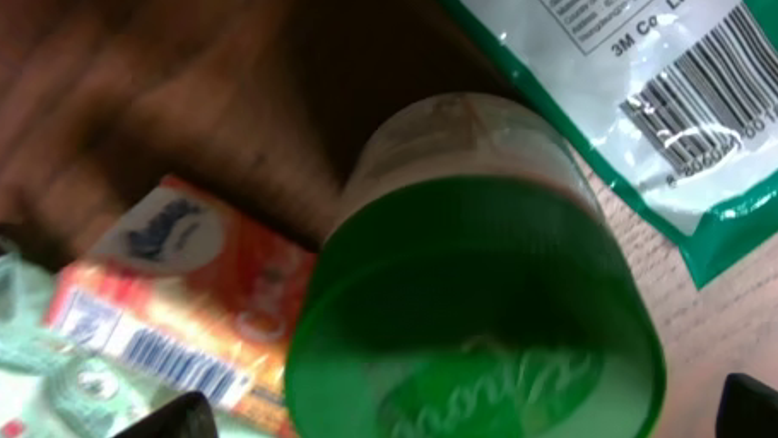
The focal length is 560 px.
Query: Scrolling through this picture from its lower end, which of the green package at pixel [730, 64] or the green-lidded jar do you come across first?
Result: the green-lidded jar
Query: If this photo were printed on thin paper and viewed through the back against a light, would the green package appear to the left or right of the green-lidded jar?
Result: left
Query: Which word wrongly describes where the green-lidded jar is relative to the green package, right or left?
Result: right
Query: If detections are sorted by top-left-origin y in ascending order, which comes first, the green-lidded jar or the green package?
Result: the green package
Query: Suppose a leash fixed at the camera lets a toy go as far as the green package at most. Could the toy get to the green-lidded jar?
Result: yes
